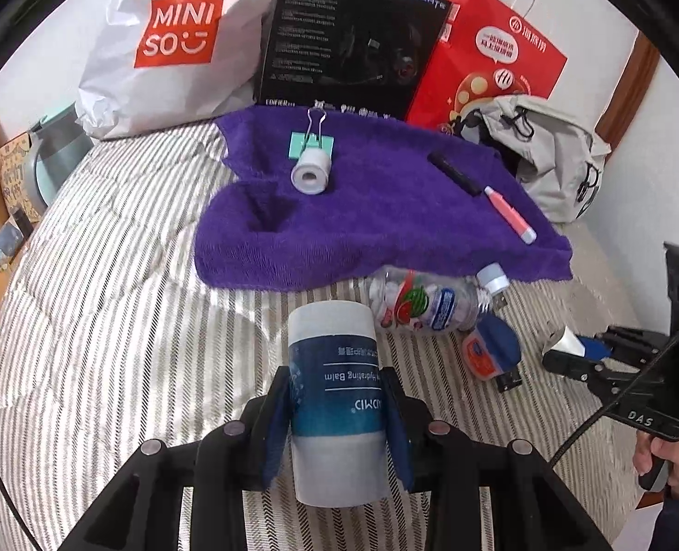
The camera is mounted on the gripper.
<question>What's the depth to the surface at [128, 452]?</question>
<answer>Maybe 9.4 cm.</answer>
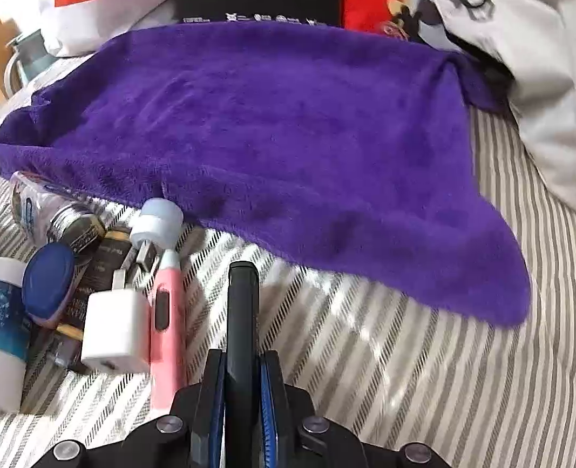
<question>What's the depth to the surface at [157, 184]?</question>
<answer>Maybe 15.1 cm.</answer>
